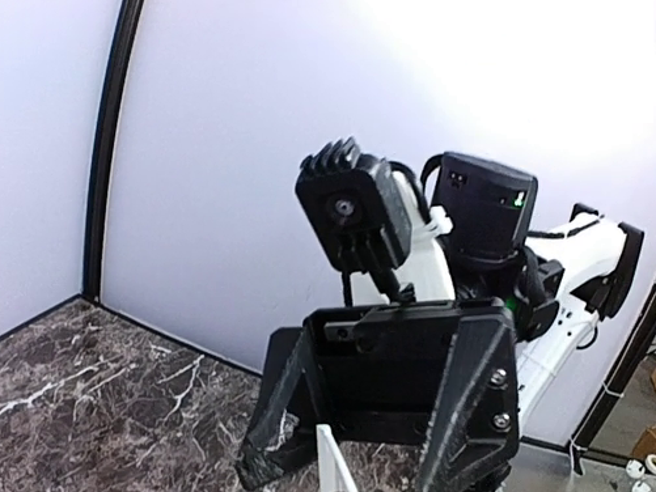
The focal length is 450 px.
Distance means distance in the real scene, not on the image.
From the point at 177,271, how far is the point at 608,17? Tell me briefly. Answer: approx 33.8 inches
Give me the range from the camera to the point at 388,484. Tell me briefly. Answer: Roughly 22.2 inches.
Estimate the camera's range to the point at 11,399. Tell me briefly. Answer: Approximately 19.8 inches.
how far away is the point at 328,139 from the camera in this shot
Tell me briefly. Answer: Roughly 27.1 inches from the viewpoint.
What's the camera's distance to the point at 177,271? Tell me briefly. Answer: Somewhere near 32.6 inches.
